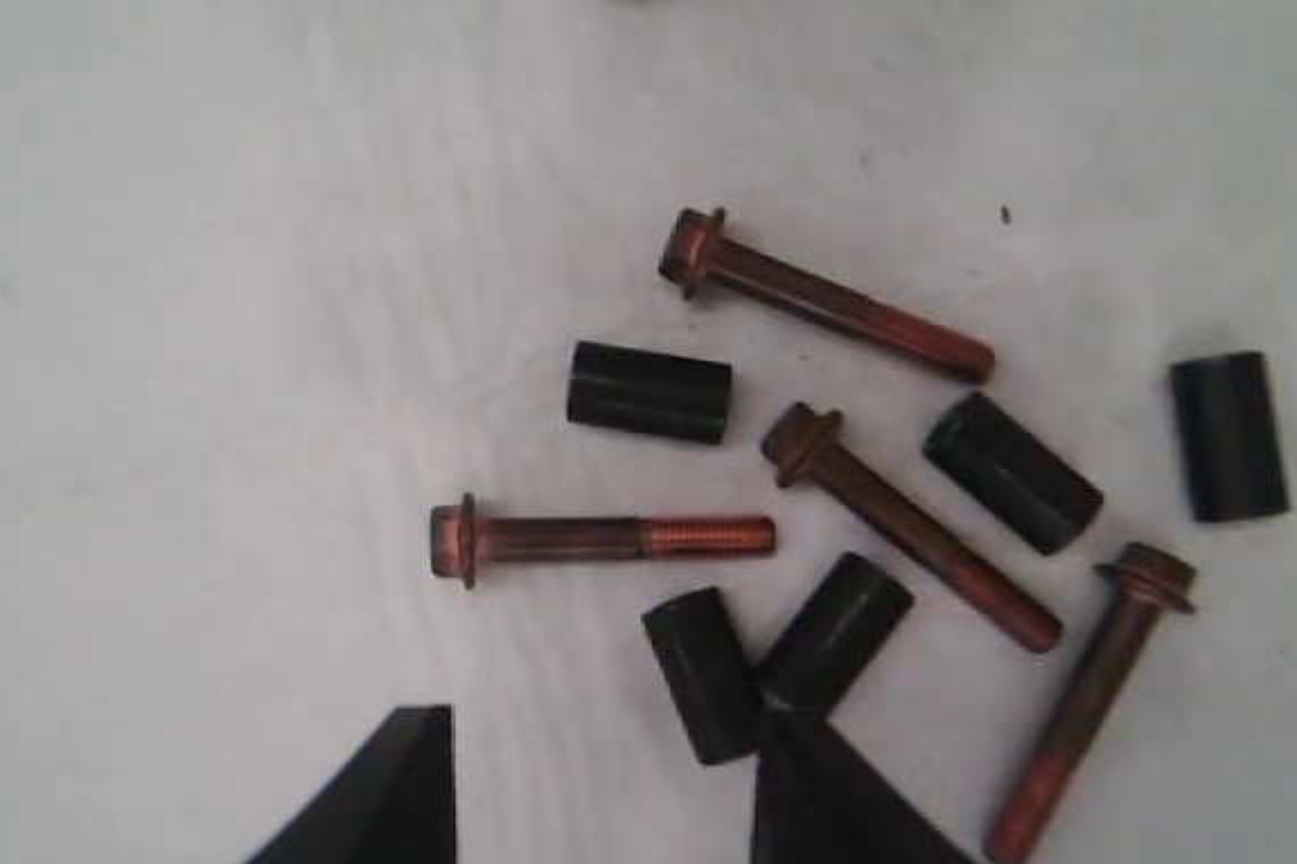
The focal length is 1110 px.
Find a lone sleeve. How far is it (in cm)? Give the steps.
Pixel: (1230, 436)
Edge pixels: (1215, 358), (1242, 520)
Size in the image = √((1242 - 1215)² + (520 - 358)²) = 164 px
Actual size ≈ 3.6 cm
Distance = focal length · actual size / size in the image = 1110 · 3.6 / 164 = 24.4 cm
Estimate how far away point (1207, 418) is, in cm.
24.2
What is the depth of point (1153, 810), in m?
0.250
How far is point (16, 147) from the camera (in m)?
0.252
